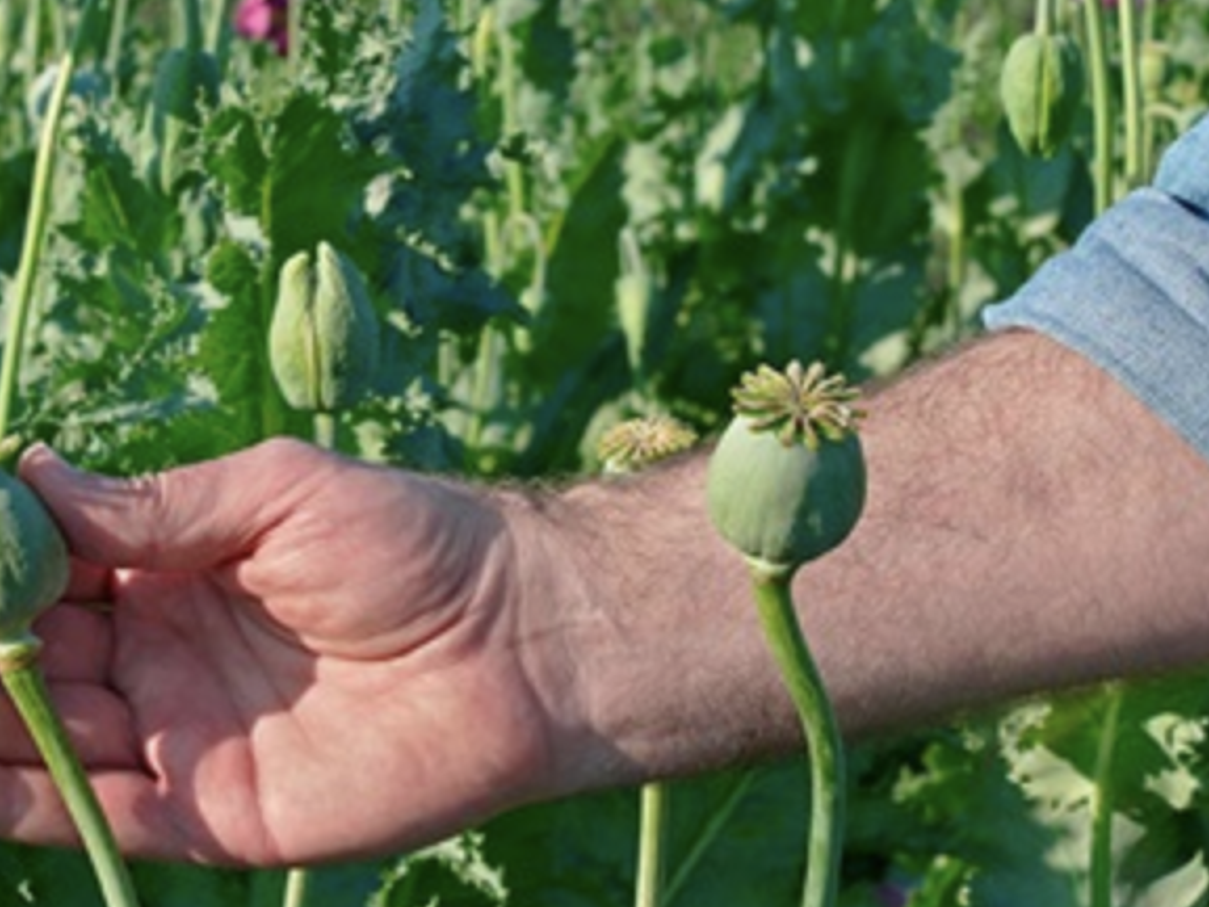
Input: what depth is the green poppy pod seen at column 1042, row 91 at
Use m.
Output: about 1.846 meters
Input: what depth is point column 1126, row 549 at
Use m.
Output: about 1.484 meters
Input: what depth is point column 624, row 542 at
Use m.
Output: about 1.446 meters
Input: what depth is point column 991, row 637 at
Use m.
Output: about 1.476 meters
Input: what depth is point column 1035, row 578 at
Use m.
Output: about 1.477 meters
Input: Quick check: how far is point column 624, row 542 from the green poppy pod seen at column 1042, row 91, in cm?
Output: about 44.7 centimeters
